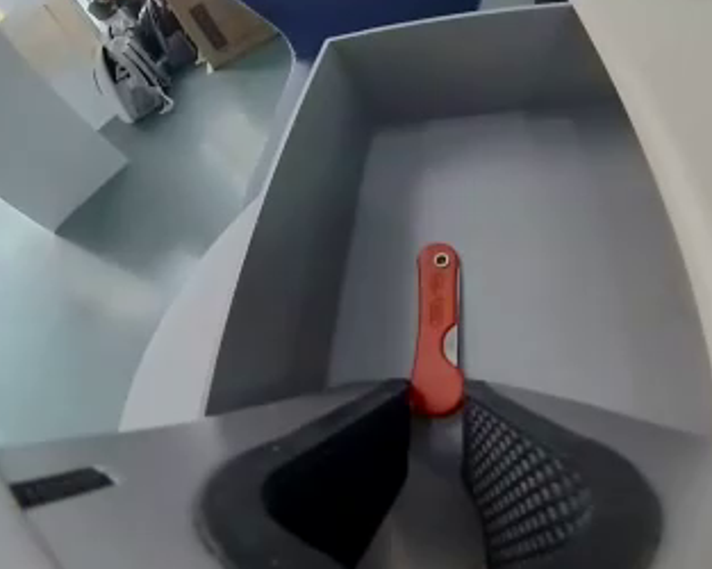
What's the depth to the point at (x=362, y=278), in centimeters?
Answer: 13.8 centimetres
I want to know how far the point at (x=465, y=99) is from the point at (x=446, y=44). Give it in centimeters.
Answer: 2.9 centimetres
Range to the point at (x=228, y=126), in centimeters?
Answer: 142.5 centimetres
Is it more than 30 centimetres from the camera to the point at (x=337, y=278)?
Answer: no
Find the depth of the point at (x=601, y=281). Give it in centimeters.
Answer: 9.7 centimetres
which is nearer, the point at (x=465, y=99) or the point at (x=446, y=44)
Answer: the point at (x=446, y=44)
